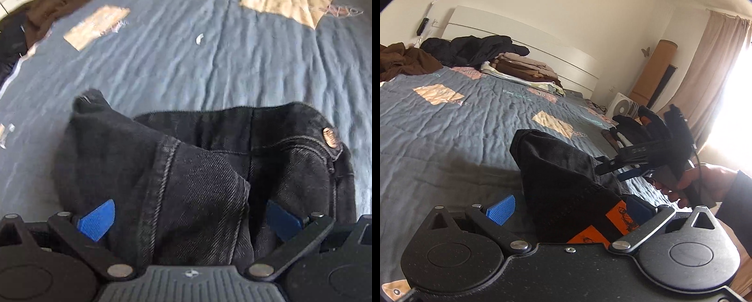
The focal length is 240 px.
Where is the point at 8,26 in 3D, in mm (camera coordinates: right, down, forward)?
(-904, -620, 843)

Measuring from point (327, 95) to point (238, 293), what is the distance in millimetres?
308

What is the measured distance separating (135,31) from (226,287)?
0.542 m

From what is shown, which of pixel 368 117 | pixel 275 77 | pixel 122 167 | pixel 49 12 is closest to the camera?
pixel 122 167

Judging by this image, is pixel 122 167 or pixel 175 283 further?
pixel 122 167

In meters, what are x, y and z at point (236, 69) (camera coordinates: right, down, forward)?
(0.076, -0.124, 0.344)

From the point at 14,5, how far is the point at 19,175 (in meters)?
2.080

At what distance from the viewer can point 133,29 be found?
49.6 cm

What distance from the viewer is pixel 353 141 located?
23.7cm

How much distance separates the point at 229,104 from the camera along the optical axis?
31.3 centimetres

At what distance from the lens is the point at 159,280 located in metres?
0.055

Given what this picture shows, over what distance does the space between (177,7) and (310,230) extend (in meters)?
0.563

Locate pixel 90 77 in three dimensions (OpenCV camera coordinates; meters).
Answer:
(-0.194, -0.147, 0.443)

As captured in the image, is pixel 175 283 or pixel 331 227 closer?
pixel 175 283

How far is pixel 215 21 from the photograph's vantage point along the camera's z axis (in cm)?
42.4

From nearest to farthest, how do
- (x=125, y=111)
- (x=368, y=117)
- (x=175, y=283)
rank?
(x=175, y=283) < (x=368, y=117) < (x=125, y=111)

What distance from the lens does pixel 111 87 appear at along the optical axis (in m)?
0.403

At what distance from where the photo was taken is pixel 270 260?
0.061 meters

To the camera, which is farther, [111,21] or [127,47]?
[111,21]

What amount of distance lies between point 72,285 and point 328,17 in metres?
0.513

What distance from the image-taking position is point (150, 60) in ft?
1.349

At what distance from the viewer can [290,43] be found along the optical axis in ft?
1.121

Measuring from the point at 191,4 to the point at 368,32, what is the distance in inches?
15.42
